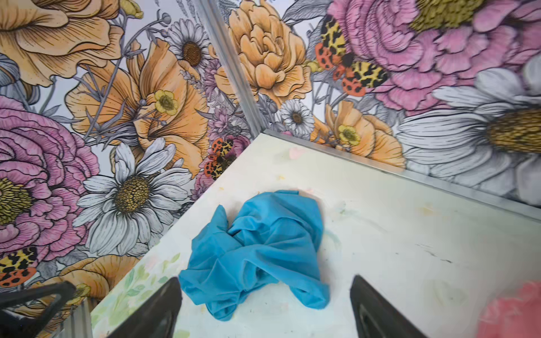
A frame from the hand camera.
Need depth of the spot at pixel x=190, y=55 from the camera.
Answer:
Around 0.511 m
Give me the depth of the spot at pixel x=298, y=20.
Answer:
Around 0.379 m
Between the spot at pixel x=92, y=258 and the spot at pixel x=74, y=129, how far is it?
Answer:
Around 0.323 m
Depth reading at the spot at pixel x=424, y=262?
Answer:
Around 0.318 m
